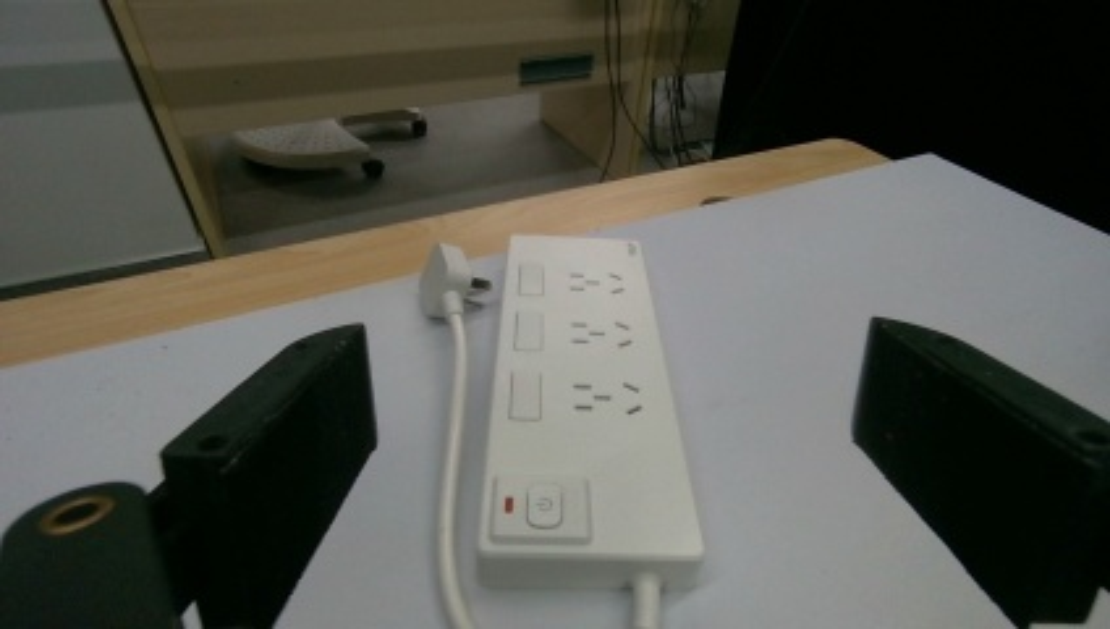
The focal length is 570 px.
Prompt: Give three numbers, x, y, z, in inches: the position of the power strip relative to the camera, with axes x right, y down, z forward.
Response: (0.5, 3.2, 8.5)

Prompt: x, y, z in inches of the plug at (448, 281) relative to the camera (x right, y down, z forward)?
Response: (-2.4, -0.7, 12.5)

